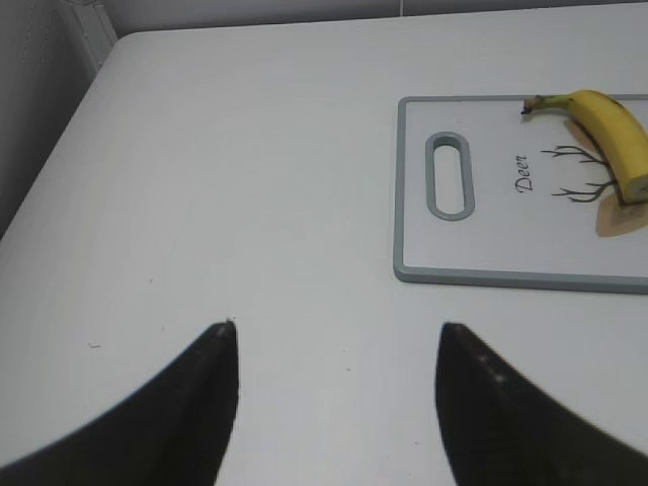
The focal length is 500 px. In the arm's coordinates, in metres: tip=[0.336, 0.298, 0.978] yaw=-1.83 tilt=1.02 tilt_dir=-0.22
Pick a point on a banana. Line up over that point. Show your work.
Banana: at (613, 127)
Spot straight below the gripper: below the picture
Error right in the picture ~ 0.234 m
Error up in the picture ~ 0.290 m
Picture right, in the arm's axes = (cos(yaw), sin(yaw)) = (cos(-1.83), sin(-1.83)) = (-0.256, -0.967)
Picture up, in the arm's axes = (-sin(yaw), cos(yaw)) = (0.967, -0.256)
Move = error right * picture right + error up * picture up = 0.234 * (-0.256, -0.967) + 0.290 * (0.967, -0.256) = (0.221, -0.301) m
New position = tip + move = (0.336, 0.298) + (0.221, -0.301) = (0.557, -0.003) m
Distance to move = sqrt(0.221**2 + (-0.301)**2) = 0.373 m
Lined up already (within 0.02 m)? 0.373 >= 0.02, so no
